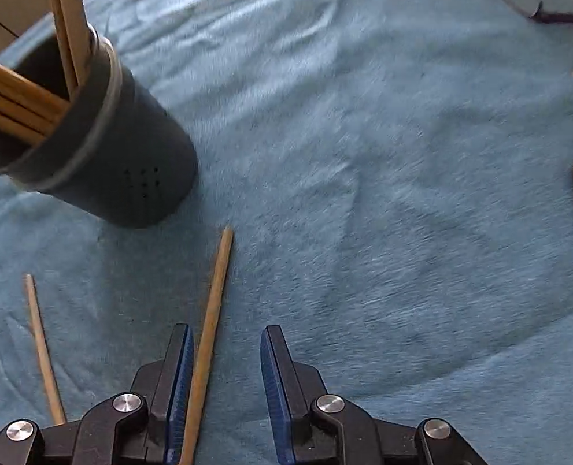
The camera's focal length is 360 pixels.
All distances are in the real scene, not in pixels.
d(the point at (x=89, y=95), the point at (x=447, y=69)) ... 187 millimeters
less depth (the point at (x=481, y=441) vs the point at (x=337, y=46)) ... the point at (x=481, y=441)
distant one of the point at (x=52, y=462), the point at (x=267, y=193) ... the point at (x=267, y=193)
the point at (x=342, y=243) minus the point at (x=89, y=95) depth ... 55 millimeters
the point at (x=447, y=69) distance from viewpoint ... 178 millimeters
